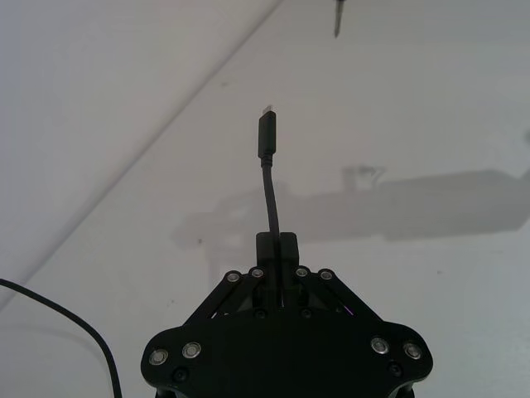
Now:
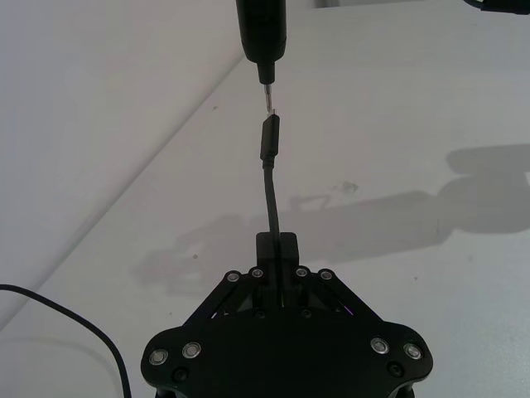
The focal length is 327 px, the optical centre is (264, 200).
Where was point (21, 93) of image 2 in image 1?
[14, 61]
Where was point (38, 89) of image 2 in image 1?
[33, 58]
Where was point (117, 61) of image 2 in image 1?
[119, 31]
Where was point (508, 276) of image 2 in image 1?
out of view
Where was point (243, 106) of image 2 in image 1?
[252, 84]
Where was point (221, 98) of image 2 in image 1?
[230, 75]
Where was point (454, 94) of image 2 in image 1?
[481, 74]
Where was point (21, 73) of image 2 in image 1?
[14, 39]
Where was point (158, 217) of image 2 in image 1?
[162, 199]
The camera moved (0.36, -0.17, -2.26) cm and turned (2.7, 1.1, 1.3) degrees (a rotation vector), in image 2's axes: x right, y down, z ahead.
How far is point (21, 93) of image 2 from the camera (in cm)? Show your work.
Match in image 1: (14, 61)
Lens distortion: small
With the camera's turn undone = (14, 61) rotated by (-2.7, -1.1, -1.3) degrees = (6, 83)
Parallax in x = 6 - 21 = -15 px
Pixels from centre = 6 - 264 = -258 px
Depth = (focal length × move right - pixels from centre × move ahead) / parallax = (327 × 0.36 - (-258) × (-2.26)) / (-15) = (117.72 - 583.08) / (-15) = -465.36 / (-15) = 31.0 cm
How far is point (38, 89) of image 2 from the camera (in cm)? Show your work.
Match in image 1: (33, 58)
Lens distortion: small
With the camera's turn undone = (33, 58) rotated by (-2.7, -1.1, -1.3) degrees = (25, 79)
Parallax in x = 25 - 38 = -13 px
Pixels from centre = 25 - 264 = -239 px
Depth = (focal length × move right - pixels from centre × move ahead) / parallax = (327 × 0.36 - (-239) × (-2.26)) / (-13) = (117.72 - 540.14) / (-13) = -422.42 / (-13) = 32.5 cm
